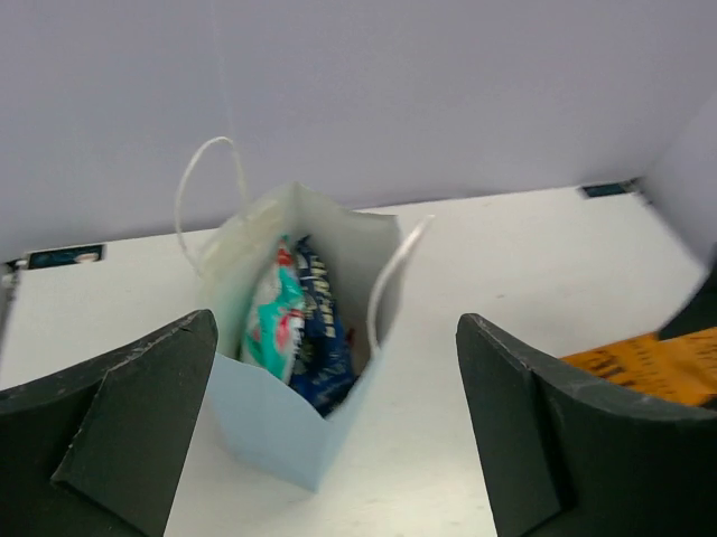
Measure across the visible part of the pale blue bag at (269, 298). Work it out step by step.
Physical span ≈ 24.3 cm
Opposite edges: (220, 427), (312, 191)
Span in the image = √((312 - 220)² + (427 - 191)²) = 253 px
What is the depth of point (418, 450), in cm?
54.0
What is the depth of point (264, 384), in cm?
31.0
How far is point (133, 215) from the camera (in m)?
0.678
